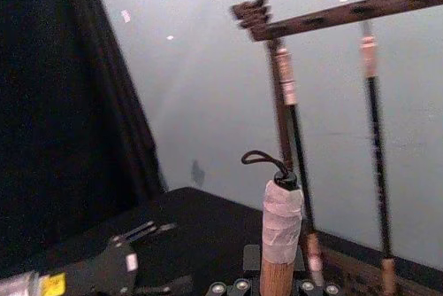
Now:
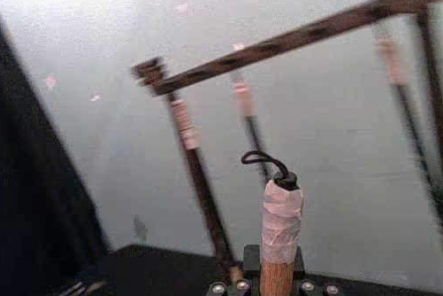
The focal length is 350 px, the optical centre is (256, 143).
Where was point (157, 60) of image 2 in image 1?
[263, 1]
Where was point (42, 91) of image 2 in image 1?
[116, 26]
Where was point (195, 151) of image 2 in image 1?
[294, 107]
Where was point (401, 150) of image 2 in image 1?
out of view
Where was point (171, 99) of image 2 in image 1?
[272, 46]
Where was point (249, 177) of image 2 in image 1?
[326, 141]
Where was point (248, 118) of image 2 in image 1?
[369, 79]
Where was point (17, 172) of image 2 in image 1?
[88, 102]
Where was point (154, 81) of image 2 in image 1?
[254, 24]
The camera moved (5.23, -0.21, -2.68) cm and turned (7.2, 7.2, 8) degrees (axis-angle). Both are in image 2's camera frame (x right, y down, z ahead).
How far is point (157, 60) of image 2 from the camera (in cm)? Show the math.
Same point in image 1: (263, 1)
Lens distortion: small
Without the rotation = (263, 1) rotated by (-7.2, -7.2, -8) degrees = (203, 52)
Shift in x = 203 - 157 = 46 px
Pixels from centre = 203 - 256 = -53 px
Depth = (focal length * move right - pixels from centre * move ahead) / shift = (350 * 5.23 - (-53) * (-2.68)) / 46 = (1830.5 - 142.04) / 46 = 1688.46 / 46 = 36.7 cm
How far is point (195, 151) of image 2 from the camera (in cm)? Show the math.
Same point in image 1: (294, 107)
Lens distortion: small
Without the rotation = (294, 107) rotated by (-7.2, -7.2, -8) degrees = (248, 149)
Shift in x = 248 - 195 = 53 px
Pixels from centre = 248 - 256 = -8 px
Depth = (focal length * move right - pixels from centre * move ahead) / shift = (350 * 5.23 - (-8) * (-2.68)) / 53 = (1830.5 - 21.44) / 53 = 1809.06 / 53 = 34.1 cm
